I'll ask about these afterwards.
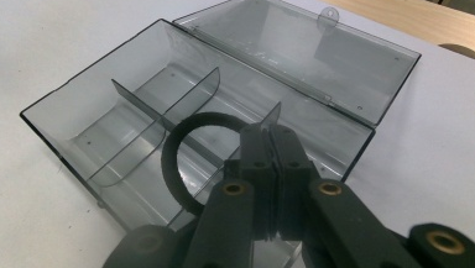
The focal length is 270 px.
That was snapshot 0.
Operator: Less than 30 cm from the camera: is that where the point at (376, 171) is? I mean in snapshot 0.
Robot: Yes.
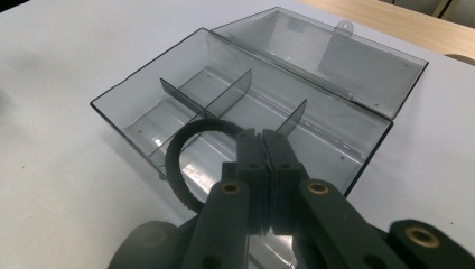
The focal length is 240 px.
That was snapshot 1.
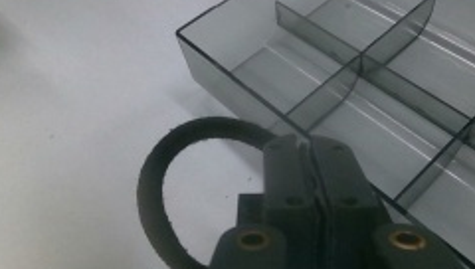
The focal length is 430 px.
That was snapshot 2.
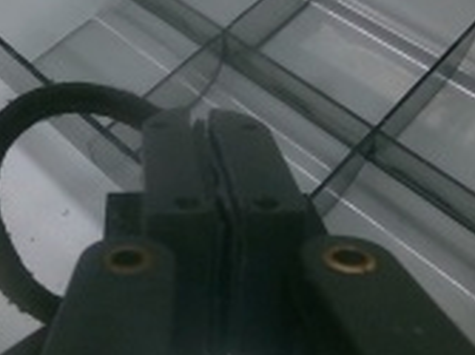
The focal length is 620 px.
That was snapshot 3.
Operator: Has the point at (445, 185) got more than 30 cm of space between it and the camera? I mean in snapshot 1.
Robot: No.
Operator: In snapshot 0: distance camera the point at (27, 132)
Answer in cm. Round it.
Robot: 22 cm.
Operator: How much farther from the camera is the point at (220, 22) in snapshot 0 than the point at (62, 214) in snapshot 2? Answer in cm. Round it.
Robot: 7 cm.
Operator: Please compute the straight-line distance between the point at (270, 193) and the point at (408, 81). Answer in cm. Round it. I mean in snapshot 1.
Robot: 22 cm.
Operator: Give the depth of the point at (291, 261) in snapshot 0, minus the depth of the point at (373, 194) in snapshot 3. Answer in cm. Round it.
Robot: -4 cm.
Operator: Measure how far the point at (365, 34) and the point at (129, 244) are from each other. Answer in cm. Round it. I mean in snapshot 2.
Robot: 17 cm.
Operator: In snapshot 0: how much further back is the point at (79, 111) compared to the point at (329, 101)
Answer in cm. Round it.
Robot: 4 cm.
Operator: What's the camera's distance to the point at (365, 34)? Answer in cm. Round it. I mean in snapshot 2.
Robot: 24 cm.
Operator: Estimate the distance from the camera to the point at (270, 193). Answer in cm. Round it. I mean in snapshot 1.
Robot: 8 cm.
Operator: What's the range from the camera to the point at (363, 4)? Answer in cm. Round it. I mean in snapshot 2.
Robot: 25 cm.
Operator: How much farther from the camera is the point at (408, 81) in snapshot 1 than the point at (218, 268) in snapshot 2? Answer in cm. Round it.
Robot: 16 cm.
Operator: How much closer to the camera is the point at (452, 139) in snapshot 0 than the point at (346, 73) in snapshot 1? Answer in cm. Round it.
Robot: 5 cm.
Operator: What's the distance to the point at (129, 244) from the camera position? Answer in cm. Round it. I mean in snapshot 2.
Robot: 19 cm.
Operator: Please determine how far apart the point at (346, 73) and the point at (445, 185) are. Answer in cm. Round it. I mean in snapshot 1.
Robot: 12 cm.
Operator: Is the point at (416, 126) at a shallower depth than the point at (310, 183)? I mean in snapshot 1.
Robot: No.
